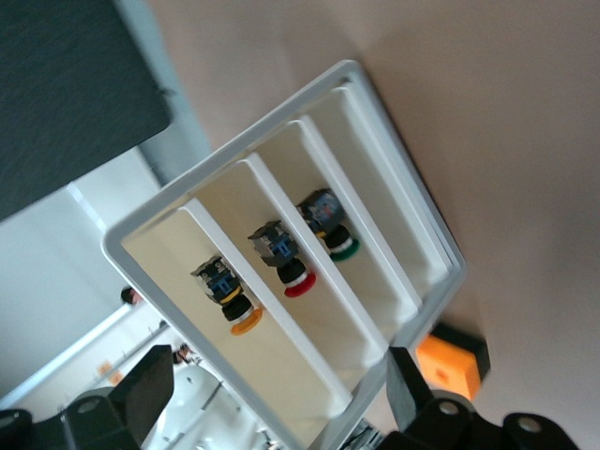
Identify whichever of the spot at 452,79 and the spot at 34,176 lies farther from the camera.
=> Of the spot at 452,79 and the spot at 34,176, the one farther from the camera is the spot at 34,176.
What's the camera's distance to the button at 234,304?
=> From the lens, the button at 234,304 is about 35.6 cm away.
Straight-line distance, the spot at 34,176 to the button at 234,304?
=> Going straight from the spot at 34,176 to the button at 234,304 covers 248.0 cm.
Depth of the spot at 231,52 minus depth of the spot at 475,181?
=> Behind the spot at 475,181, at a greater camera distance, sits the spot at 231,52, by 15.7 cm.
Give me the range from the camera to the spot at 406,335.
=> The photo places the spot at 406,335 at a depth of 40.0 cm.
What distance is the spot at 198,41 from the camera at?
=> From the viewpoint of this photo, the spot at 198,41 is 55.8 cm away.
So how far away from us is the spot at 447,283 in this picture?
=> The camera sees the spot at 447,283 at a depth of 43.1 cm.
